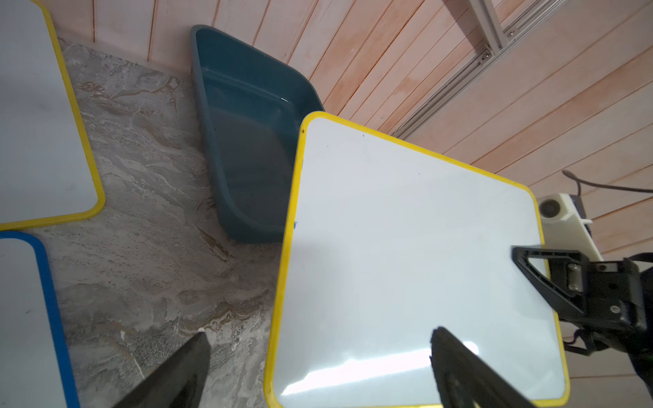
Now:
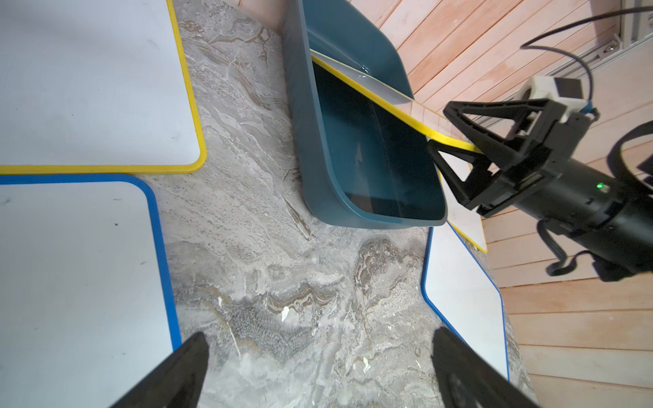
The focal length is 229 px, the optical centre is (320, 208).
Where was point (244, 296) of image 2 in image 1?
[151, 326]
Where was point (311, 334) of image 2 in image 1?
[231, 349]
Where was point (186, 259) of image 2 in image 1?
[82, 300]
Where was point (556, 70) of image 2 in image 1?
[453, 77]
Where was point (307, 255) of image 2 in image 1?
[224, 275]
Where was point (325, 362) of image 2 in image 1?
[248, 374]
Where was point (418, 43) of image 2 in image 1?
[327, 72]
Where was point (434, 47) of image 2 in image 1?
[342, 72]
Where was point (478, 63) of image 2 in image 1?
[386, 80]
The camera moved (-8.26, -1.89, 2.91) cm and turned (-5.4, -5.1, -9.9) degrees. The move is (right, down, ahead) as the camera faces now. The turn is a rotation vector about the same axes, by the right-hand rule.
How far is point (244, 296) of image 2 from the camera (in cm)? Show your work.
Match in image 1: (151, 326)
Lens distortion: small, but non-square pixels can throw off triangulation
Depth ≈ 20.2 cm
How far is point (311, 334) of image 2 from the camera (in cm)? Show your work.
Match in image 1: (231, 349)
Lens distortion: small, but non-square pixels can throw off triangulation
Depth ≈ 22.9 cm
